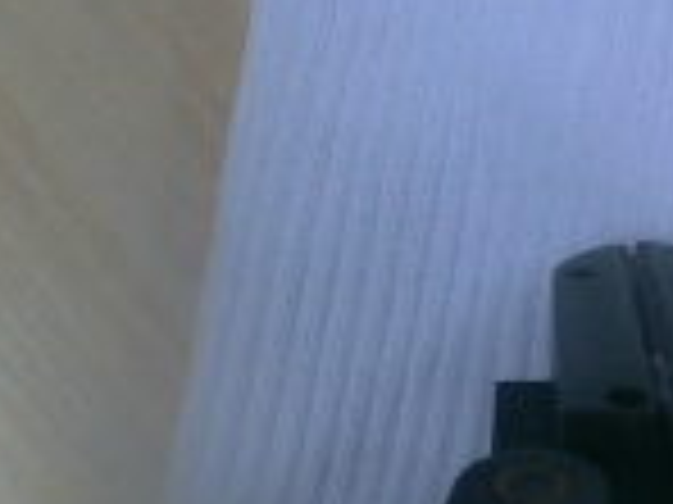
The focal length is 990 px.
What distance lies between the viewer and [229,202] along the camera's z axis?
12.8cm

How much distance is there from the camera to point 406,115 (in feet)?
0.365

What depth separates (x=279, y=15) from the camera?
0.424 ft

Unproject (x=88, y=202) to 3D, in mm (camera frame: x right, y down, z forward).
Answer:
(-31, -6, 135)

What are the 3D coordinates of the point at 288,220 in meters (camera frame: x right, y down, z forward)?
(-0.005, -0.004, 0.117)

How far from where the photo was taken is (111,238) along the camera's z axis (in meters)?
0.134

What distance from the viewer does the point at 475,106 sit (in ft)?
0.356

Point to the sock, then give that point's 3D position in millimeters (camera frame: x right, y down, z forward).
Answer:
[561, 65], at (25, -21, 106)

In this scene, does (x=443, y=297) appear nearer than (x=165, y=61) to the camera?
Yes

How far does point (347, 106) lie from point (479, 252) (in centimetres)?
2.4

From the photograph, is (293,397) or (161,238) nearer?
(293,397)

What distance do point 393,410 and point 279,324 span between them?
17 millimetres

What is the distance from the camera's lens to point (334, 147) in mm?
115

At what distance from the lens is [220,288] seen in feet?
0.417

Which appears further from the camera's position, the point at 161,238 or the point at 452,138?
the point at 161,238

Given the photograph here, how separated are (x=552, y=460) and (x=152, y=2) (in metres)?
0.095

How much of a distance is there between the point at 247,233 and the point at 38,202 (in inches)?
1.16

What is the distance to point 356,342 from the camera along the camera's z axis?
0.109 m
